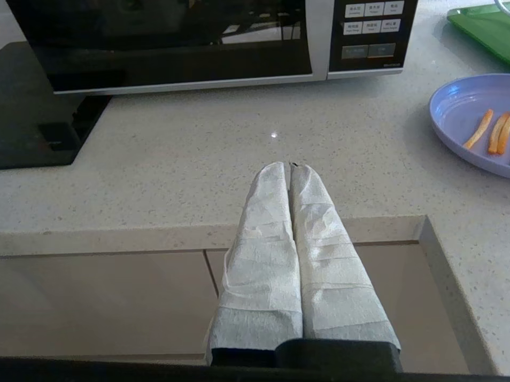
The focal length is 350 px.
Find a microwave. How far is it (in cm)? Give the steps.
Location: (115, 47)
Edge pixels: (31, 47), (407, 47)
Size in pixels = 407 - 31 = 376 px
Actual size: about 48.4 cm
Depth = focal length * actual size / size in pixels = 350 * 48.4 / 376 = 45.1 cm
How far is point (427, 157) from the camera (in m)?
0.373
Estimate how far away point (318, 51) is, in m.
0.440
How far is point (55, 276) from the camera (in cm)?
39.3
